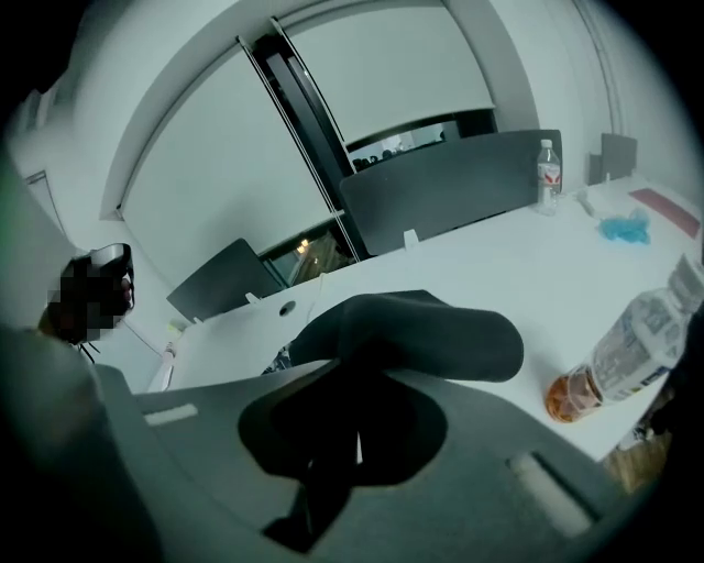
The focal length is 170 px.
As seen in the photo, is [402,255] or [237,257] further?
[237,257]

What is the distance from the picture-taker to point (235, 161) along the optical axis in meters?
0.470

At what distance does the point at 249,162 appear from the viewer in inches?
18.89

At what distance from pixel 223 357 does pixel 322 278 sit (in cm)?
45.7

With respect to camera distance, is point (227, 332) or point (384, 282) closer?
point (384, 282)

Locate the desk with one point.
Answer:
(518, 274)

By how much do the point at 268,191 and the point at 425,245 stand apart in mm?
578

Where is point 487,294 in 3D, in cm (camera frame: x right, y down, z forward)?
(24.8, 2.5, 25.0)

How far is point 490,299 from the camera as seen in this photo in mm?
242

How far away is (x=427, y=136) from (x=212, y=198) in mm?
938

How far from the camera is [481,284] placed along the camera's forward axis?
270 millimetres

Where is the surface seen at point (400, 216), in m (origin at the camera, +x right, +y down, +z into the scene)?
(0.133, -0.169, 0.413)

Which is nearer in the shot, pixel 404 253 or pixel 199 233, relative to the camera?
pixel 404 253

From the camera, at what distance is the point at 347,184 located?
36.8 centimetres

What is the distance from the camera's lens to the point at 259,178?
519 millimetres

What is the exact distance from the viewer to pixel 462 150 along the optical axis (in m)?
0.298

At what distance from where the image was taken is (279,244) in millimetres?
676

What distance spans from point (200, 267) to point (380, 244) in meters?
0.706
